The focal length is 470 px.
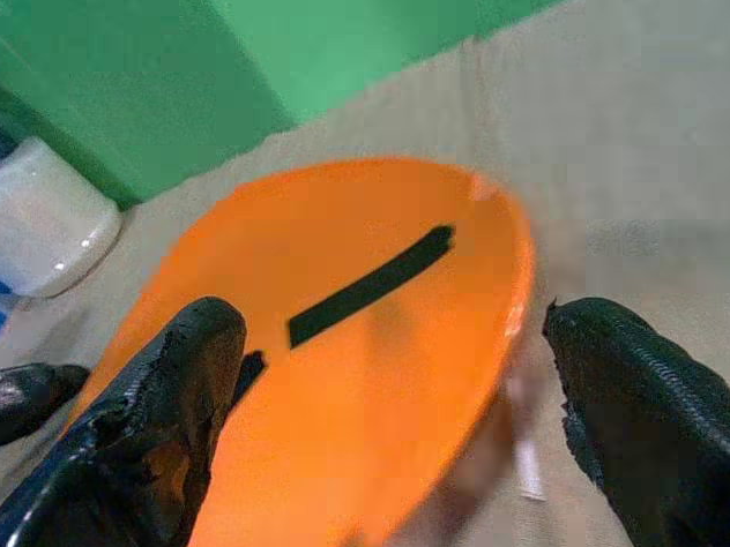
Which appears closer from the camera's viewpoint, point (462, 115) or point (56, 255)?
point (462, 115)

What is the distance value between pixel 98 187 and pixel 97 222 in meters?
0.059

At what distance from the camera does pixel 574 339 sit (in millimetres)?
88

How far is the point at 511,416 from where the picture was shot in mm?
147

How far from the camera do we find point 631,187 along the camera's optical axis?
0.599 ft

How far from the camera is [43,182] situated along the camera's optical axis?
383 mm

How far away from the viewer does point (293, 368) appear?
199mm

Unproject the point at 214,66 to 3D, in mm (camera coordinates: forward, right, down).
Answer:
(349, -114, -156)

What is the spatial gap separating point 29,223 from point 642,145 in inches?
17.13

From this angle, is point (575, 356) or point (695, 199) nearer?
point (575, 356)

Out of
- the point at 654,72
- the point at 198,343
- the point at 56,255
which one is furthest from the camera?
the point at 56,255

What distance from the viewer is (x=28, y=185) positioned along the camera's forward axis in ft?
1.235

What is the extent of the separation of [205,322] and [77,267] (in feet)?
1.284

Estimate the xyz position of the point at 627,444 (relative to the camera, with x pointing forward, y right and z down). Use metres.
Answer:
(0.073, 0.041, 0.027)

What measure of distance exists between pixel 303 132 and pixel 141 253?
0.168 meters

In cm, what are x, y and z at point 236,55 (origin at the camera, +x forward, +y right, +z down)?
(34.2, -9.5, -16.0)

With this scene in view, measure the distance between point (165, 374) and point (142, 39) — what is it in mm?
358

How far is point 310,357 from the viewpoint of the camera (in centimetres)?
19.9

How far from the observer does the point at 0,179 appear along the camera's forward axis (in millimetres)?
368

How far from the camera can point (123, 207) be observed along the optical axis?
46.4cm

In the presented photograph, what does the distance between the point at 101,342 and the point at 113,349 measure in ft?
0.318

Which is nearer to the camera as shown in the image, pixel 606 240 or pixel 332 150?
pixel 606 240

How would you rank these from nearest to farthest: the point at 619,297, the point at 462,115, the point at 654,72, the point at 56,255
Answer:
1. the point at 619,297
2. the point at 654,72
3. the point at 462,115
4. the point at 56,255
